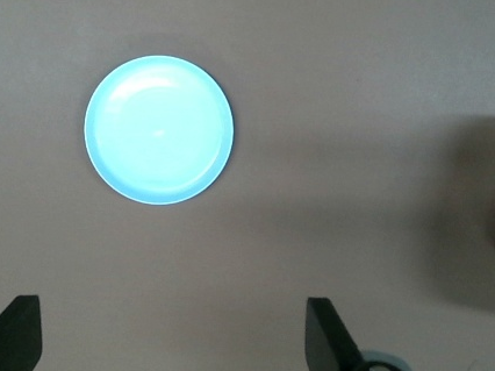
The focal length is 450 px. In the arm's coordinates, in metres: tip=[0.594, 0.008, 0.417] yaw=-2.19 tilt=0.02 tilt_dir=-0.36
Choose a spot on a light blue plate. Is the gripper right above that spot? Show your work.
Light blue plate: pixel (157, 123)
Spot straight below the gripper: (195, 178)
Gap right in the image ≈ -0.048 m
Gap up in the image ≈ 0.070 m
Image right, in the arm's axes = (cos(yaw), sin(yaw)) = (cos(-2.19), sin(-2.19)) = (-0.580, -0.814)
Image up, in the arm's axes = (-sin(yaw), cos(yaw)) = (0.814, -0.580)
Move = gap right × image right + gap up × image up = -0.048 × (-0.580, -0.814) + 0.070 × (0.814, -0.580) = (0.085, -0.002) m
Goal = tip + move = (0.594, 0.008) + (0.085, -0.002) = (0.679, 0.006) m
Distance to move = √(0.085² + (-0.002)²) = 0.085 m
Lined up (within 0.02 m)? 0.085 ≥ 0.02, so no
